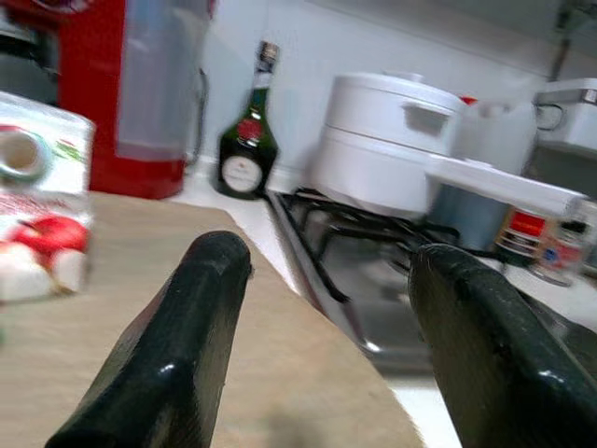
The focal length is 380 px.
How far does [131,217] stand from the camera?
1.354 feet

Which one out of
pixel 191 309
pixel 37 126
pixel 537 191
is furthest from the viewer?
pixel 537 191

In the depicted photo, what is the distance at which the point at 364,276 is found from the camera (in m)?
0.383

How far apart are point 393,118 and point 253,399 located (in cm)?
39.1

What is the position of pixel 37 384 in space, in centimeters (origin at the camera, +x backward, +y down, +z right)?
(-17.5, 7.5, -11.9)

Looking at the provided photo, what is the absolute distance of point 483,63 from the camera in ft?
2.583

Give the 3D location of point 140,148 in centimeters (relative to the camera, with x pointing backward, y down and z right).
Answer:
(-46.8, -8.9, -19.3)

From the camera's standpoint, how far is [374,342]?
0.256 metres

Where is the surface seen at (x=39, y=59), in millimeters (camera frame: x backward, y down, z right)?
(-482, -206, -327)

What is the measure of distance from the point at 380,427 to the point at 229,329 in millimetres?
147

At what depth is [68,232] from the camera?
0.244m

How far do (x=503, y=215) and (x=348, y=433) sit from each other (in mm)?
564

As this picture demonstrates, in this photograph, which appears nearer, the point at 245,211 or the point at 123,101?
the point at 123,101

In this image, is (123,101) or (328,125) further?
(328,125)

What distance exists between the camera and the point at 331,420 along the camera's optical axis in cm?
18.7

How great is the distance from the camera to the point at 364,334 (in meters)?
0.263

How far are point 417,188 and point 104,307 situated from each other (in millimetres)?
402

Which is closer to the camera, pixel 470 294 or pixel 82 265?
pixel 470 294

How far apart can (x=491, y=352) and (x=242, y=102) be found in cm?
67.0

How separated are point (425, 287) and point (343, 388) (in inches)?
5.57

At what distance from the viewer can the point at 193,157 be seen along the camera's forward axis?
66.9 centimetres

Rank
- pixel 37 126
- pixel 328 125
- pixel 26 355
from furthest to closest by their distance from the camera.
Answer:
pixel 328 125, pixel 37 126, pixel 26 355

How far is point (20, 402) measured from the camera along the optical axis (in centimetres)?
16.5
